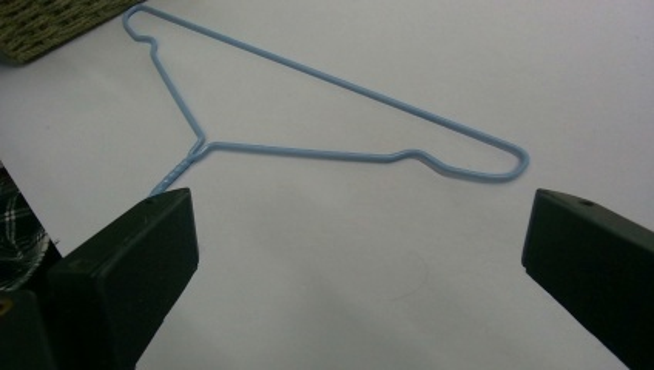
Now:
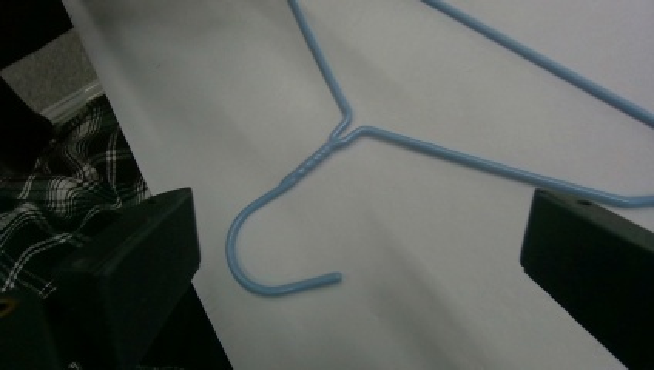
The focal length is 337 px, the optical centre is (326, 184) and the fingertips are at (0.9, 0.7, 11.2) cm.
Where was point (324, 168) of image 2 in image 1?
[185, 177]
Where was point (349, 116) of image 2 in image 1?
[202, 137]
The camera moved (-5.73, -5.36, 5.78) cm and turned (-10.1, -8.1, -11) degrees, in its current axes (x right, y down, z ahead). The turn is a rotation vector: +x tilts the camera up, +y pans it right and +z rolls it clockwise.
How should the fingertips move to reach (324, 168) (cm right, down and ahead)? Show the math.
In image 1: (185, 177)
Lens distortion: small
With the camera's turn undone = (185, 177) rotated by (10.1, 8.1, 11) degrees = (245, 97)
Shift in x = 245 − 324 = -79 px
Pixels from centre = 245 − 326 = -81 px
Depth = (focal length × move right − pixels from centre × move ahead) / shift = (337 × (-5.73) − (-81) × 5.78) / (-79) = (-1931.01 − (-468.18)) / (-79) = -1462.83 / (-79) = 18.5 cm
Right of the camera = (x − centre x) × depth / focal length = (324 − 326) × 18.5 / 337 = -0.1 cm
Down from the camera = (y − centre y) × depth / focal length = (168 − 184) × 18.5 / 337 = -0.9 cm
Offset = (right, down, depth) − fingertips = (-0.1, -0.9, 18.5) − (0.9, 0.7, 11.2) = (-1.0, -1.6, 7.3) cm
Would the fingertips close on that exact spot? no
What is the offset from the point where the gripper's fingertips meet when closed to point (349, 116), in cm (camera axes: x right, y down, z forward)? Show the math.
In image 1: (202, 137)
Lens distortion: small
With the camera's turn undone = (202, 137) rotated by (10.1, 8.1, 11) degrees = (266, 59)
Shift in x = 266 − 349 = -83 px
Pixels from centre = 266 − 326 = -60 px
Depth = (focal length × move right − pixels from centre × move ahead) / shift = (337 × (-5.73) − (-60) × 5.78) / (-83) = (-1931.01 − (-346.8)) / (-83) = -1584.21 / (-83) = 19.1 cm
Right of the camera = (x − centre x) × depth / focal length = (349 − 326) × 19.1 / 337 = 1.3 cm
Down from the camera = (y − centre y) × depth / focal length = (116 − 184) × 19.1 / 337 = -3.9 cm
Offset = (right, down, depth) − fingertips = (1.3, -3.9, 19.1) − (0.9, 0.7, 11.2) = (0.4, -4.6, 7.9) cm
Would the fingertips close on that exact spot? no
